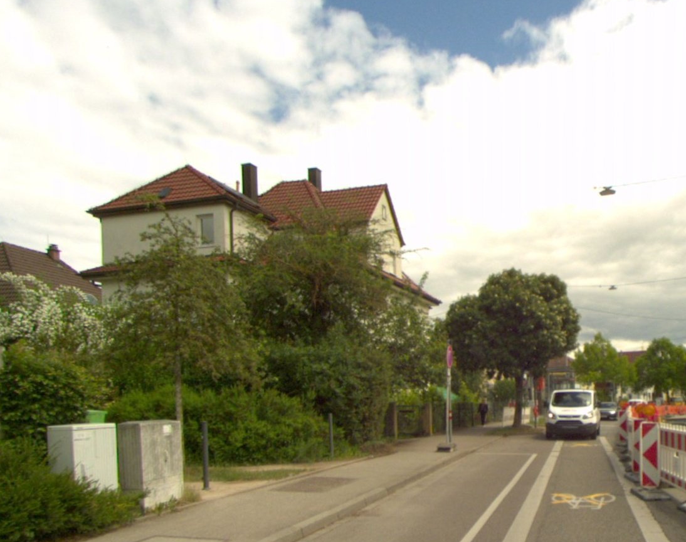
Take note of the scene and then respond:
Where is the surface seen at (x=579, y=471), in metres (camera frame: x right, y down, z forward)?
(4.86, 4.03, 10.72)

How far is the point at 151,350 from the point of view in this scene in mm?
12309

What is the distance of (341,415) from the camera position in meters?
15.0

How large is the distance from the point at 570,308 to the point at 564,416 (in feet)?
18.5

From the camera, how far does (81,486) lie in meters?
7.03

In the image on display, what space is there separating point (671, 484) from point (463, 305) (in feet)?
57.8

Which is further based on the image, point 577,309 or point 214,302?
point 577,309

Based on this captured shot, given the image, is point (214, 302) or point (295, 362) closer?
point (214, 302)

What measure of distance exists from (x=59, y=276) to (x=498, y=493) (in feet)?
130

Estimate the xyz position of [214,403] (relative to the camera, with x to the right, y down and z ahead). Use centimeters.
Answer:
(-288, 313, 1457)

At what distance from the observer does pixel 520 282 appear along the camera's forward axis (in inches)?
1000

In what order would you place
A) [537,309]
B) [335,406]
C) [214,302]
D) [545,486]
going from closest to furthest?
[545,486] → [214,302] → [335,406] → [537,309]

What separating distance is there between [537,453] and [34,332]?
1428 centimetres

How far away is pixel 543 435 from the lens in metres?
21.2

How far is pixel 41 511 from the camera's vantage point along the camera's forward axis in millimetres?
6108

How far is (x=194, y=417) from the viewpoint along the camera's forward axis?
553 inches

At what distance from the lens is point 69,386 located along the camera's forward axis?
753cm

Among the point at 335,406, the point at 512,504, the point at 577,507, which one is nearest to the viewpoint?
the point at 577,507

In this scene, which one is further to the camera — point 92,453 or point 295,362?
point 295,362

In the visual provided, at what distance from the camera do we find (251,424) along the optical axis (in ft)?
45.2

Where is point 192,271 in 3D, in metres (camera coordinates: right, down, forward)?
(-2.65, 0.10, 12.53)

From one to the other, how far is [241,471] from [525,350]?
47.7ft

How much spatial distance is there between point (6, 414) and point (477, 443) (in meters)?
15.6
